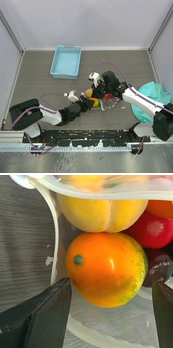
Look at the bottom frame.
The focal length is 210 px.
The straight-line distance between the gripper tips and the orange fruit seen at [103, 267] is 1.7 cm.
